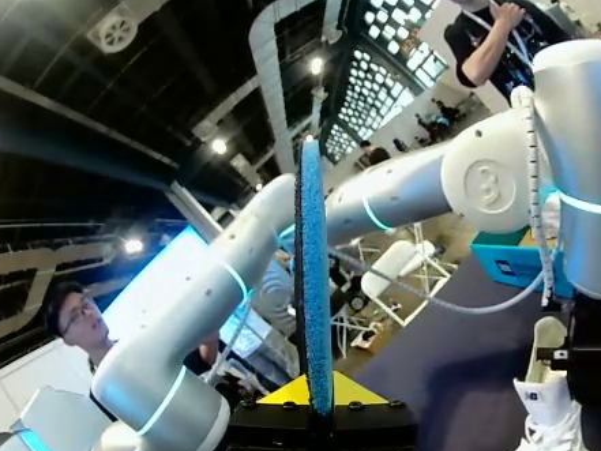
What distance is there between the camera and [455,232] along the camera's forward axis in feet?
9.909

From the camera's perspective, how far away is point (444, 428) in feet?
1.361

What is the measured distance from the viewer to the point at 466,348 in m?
0.566

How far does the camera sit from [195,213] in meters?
6.337

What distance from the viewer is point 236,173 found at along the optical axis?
295.99 inches

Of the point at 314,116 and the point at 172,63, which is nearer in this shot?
the point at 172,63

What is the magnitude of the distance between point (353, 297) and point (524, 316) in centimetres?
315.5

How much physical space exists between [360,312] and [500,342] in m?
3.061

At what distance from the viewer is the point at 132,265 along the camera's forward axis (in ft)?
19.268

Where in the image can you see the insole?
(312, 288)

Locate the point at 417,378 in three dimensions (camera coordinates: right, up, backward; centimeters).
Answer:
(30.3, -39.1, -62.4)

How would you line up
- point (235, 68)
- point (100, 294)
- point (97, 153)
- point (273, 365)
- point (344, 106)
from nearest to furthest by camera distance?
1. point (273, 365)
2. point (97, 153)
3. point (235, 68)
4. point (100, 294)
5. point (344, 106)

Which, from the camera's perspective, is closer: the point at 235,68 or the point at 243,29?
the point at 243,29

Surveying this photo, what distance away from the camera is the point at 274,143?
7.445 meters

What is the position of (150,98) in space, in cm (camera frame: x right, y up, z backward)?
(-246.6, 215.8, -394.2)

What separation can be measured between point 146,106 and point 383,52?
536.6cm

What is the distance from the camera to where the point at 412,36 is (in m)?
5.052

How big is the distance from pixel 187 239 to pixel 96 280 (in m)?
5.381
